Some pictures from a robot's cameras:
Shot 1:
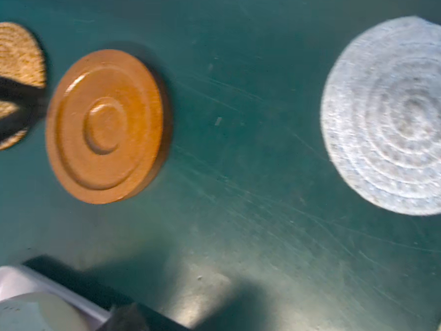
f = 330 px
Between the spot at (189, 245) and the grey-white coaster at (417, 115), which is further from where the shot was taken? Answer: The spot at (189, 245)
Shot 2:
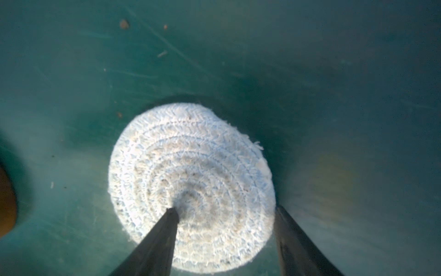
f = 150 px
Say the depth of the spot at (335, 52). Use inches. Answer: About 2.8 inches
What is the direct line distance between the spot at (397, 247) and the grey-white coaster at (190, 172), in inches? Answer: About 5.0 inches
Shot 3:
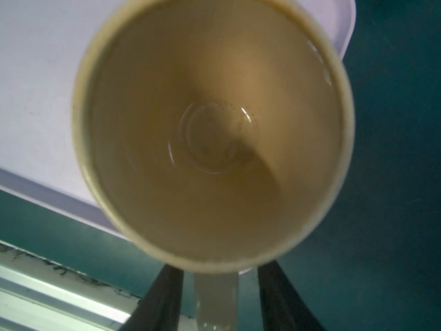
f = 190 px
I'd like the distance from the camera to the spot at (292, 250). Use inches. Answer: About 6.3 inches
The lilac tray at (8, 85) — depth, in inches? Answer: About 5.3 inches
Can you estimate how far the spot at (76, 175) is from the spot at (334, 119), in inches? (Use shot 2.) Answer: About 6.6 inches
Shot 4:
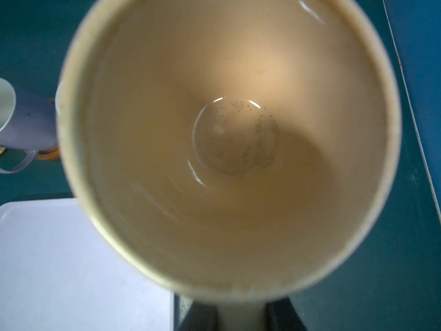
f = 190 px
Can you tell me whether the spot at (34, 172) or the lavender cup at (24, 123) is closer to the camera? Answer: The lavender cup at (24, 123)
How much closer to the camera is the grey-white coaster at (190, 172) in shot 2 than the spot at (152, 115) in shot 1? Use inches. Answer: 6.3 inches
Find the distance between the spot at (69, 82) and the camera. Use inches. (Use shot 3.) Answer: About 5.3 inches
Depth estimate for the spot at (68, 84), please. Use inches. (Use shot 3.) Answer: About 5.3 inches
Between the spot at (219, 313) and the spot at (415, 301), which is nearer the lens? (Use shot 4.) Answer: The spot at (219, 313)
